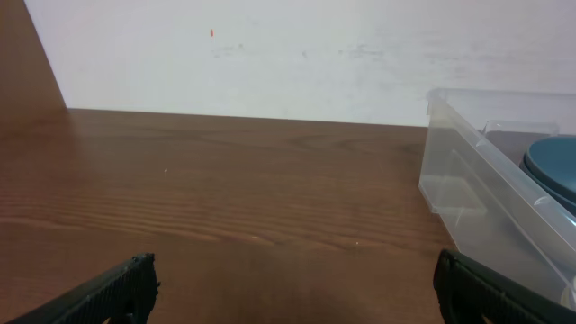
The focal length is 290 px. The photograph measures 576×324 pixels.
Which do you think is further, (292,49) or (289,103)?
(289,103)

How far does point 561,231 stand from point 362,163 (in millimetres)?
322

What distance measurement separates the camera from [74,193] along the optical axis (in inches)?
15.36

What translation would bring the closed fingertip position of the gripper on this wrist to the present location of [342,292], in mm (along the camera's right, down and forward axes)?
(51, 89, 182)

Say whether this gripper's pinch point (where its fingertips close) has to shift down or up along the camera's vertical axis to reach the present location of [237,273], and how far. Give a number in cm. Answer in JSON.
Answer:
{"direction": "down", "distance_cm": 7.7}

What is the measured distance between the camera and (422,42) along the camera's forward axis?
537 mm

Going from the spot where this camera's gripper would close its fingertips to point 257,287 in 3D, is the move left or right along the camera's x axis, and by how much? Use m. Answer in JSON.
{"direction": "left", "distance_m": 0.030}

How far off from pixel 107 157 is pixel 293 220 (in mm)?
332

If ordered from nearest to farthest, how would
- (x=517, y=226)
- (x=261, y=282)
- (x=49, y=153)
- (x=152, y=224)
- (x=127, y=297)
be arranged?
1. (x=127, y=297)
2. (x=517, y=226)
3. (x=261, y=282)
4. (x=152, y=224)
5. (x=49, y=153)

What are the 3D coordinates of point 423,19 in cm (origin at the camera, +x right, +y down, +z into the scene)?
(23.8, -25.5, 51.6)

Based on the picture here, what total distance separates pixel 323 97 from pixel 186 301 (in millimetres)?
457

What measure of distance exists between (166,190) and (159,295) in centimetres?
16.9

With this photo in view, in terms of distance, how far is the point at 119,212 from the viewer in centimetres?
36.2

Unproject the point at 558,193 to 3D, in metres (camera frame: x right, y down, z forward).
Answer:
(0.246, 0.028, 0.264)

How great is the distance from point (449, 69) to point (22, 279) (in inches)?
27.33

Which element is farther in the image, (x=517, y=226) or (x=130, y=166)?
(x=130, y=166)

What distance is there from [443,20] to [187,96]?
51.3 cm

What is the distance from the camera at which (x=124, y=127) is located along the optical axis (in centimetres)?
57.7

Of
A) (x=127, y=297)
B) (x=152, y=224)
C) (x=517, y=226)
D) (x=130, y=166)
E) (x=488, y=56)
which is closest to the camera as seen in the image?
(x=127, y=297)

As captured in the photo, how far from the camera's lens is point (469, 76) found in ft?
1.85

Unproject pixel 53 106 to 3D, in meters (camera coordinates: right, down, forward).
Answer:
(-0.508, -0.121, 0.621)

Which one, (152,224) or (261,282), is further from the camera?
(152,224)

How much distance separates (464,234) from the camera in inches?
12.01

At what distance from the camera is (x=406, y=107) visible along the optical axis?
60.3 centimetres

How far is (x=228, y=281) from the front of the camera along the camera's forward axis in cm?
28.3

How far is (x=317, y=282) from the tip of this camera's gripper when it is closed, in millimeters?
211

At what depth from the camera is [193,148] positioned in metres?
0.51
